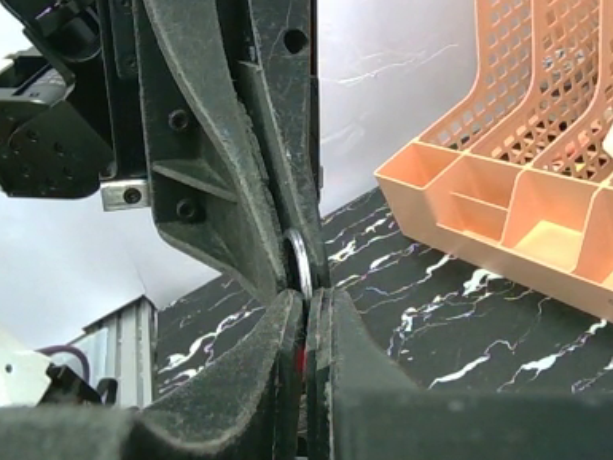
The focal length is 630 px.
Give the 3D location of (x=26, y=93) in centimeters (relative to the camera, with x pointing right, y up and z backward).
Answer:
(-13.2, 6.5, -30.2)

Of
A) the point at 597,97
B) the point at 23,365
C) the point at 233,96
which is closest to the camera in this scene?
the point at 233,96

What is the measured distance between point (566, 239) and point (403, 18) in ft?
1.187

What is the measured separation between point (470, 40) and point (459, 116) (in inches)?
6.08

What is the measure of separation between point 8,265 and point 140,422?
0.854 meters

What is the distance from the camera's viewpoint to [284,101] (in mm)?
180

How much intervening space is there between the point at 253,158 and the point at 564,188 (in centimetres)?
43.4

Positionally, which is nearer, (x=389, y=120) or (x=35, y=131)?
(x=35, y=131)

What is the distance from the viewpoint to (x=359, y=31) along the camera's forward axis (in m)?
0.766

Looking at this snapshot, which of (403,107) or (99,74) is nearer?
(99,74)

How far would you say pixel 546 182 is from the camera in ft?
1.786

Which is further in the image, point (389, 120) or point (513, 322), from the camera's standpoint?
point (389, 120)

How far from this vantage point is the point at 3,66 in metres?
0.325

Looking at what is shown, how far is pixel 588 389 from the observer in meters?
0.462

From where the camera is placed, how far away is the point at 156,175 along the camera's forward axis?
209mm

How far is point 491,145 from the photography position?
64.4 centimetres

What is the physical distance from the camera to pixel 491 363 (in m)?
0.522

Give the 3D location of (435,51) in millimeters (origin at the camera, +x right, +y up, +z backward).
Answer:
(166, 229, -796)

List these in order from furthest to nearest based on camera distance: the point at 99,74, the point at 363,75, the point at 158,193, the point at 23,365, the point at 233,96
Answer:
the point at 363,75
the point at 23,365
the point at 99,74
the point at 158,193
the point at 233,96

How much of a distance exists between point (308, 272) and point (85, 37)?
7.24 inches

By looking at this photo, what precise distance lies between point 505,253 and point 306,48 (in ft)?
1.407

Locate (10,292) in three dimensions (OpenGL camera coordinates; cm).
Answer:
(-38.1, -8.0, -82.8)

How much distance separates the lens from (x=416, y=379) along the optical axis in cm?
8.8
